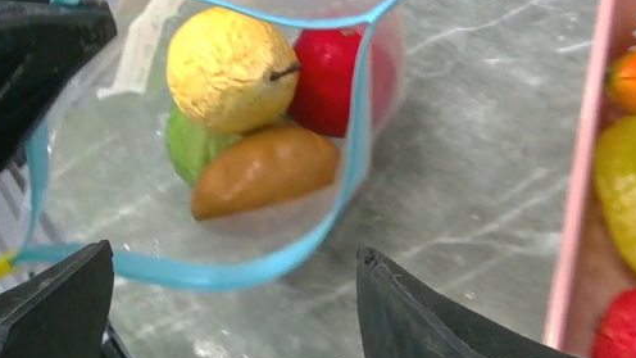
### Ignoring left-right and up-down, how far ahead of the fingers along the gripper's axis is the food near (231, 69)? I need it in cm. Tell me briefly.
Something like 14.3 centimetres.

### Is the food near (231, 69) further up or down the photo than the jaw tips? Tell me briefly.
In the photo, the food near (231, 69) appears further up.

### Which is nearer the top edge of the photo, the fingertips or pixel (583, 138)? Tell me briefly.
Pixel (583, 138) is nearer the top of the photo than the fingertips.

